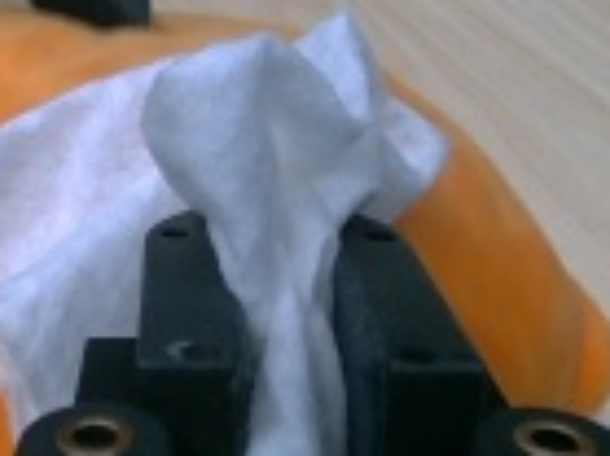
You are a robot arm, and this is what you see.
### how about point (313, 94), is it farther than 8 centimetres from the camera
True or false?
True.

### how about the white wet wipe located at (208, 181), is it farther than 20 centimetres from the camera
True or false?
False.

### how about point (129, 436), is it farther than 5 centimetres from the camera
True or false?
True.

